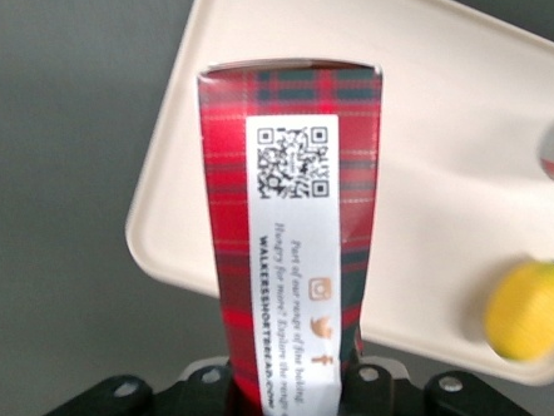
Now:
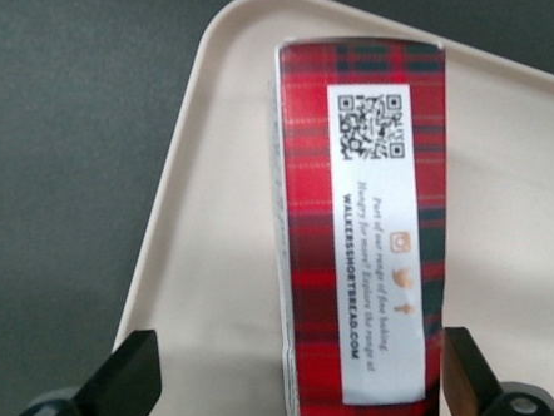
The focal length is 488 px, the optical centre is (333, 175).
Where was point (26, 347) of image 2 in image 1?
[104, 130]
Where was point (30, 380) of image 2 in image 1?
[106, 148]
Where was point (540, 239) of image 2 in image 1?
[411, 96]
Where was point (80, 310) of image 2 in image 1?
[133, 112]
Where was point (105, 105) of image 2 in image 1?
out of view
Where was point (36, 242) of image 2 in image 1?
[110, 70]
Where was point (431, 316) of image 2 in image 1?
moved
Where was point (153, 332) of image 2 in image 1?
on the gripper
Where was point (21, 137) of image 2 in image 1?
[101, 7]
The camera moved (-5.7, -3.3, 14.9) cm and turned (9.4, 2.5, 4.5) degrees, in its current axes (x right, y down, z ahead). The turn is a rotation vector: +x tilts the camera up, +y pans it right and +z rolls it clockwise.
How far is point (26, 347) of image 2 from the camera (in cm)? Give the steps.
Same point in image 1: (104, 130)
Lens distortion: small
With the camera's turn undone = (104, 130) rotated by (-9.4, -2.5, -4.5) degrees = (77, 229)
Disparity in y = 229 - 347 = -118 px
Pixels from centre = 229 - 175 = 54 px
Depth = (focal length × move down - pixels from centre × move ahead) / disparity = (488 × (-3.3) - 54 × 14.9) / (-118) = (-1610.4 - 804.6) / (-118) = -2415 / (-118) = 20.5 cm
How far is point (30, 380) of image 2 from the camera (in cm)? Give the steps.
Same point in image 1: (106, 148)
Lens distortion: small
With the camera's turn undone = (106, 148) rotated by (-9.4, -2.5, -4.5) degrees = (79, 248)
Disparity in y = 248 - 380 = -132 px
Pixels from centre = 248 - 175 = 73 px
Depth = (focal length × move down - pixels from centre × move ahead) / disparity = (488 × (-3.3) - 73 × 14.9) / (-132) = (-1610.4 - 1087.7) / (-132) = -2698.1 / (-132) = 20.4 cm
